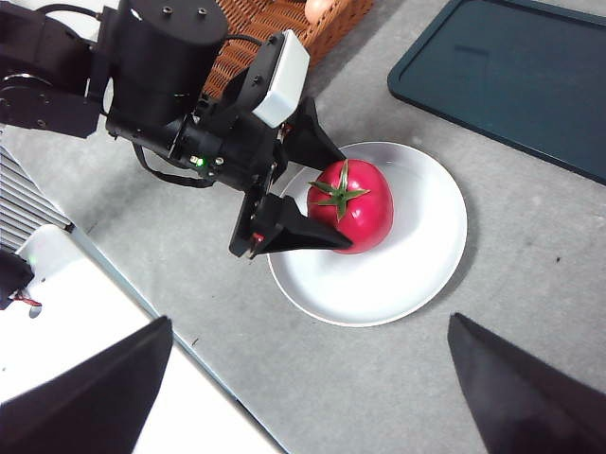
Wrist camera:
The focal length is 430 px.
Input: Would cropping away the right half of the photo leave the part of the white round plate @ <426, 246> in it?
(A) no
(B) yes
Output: (A) no
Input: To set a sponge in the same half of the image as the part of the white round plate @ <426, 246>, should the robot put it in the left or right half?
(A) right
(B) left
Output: (A) right
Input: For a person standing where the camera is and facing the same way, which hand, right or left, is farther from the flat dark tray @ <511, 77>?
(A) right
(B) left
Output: (B) left
